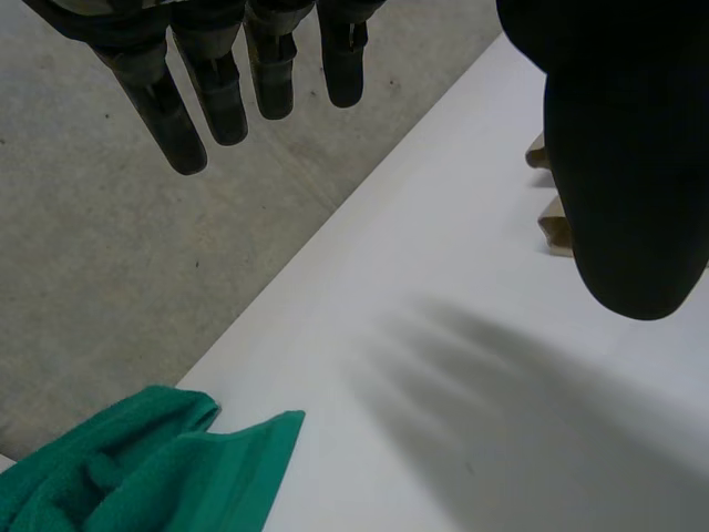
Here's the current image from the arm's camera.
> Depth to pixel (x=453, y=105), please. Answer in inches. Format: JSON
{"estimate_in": 25.6}
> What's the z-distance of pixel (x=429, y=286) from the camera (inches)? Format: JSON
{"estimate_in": 13.3}
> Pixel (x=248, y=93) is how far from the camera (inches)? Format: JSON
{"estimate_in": 24.8}
